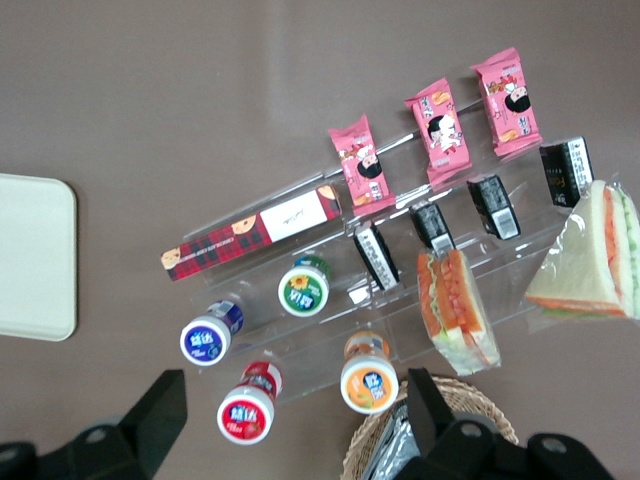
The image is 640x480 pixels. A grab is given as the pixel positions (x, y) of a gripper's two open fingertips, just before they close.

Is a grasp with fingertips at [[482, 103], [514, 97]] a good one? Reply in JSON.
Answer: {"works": false, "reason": "too_narrow"}

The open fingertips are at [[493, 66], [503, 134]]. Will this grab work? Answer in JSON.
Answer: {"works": false, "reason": "too_narrow"}

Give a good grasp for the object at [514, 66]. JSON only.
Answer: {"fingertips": [[469, 119], [532, 97]]}

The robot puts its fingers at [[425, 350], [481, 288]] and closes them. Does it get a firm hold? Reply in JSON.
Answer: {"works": true}

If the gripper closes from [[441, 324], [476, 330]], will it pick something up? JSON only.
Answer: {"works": false, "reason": "too_narrow"}

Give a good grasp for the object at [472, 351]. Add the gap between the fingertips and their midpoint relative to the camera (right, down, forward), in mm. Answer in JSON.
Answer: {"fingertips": [[411, 320], [507, 333]], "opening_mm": 89, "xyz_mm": [125, 80, 356]}

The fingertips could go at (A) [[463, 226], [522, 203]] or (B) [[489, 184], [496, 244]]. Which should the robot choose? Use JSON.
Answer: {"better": "A", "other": "finger_hits_object"}

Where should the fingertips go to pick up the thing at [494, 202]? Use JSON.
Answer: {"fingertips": [[460, 211], [516, 194]]}

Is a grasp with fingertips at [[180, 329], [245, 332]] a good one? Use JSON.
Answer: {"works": true}

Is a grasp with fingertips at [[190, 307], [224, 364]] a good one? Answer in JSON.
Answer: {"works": true}

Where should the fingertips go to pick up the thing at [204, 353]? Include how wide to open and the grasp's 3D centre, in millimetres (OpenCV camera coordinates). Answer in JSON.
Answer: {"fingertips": [[189, 312], [236, 355]], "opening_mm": 78, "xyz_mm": [-135, 114, 468]}

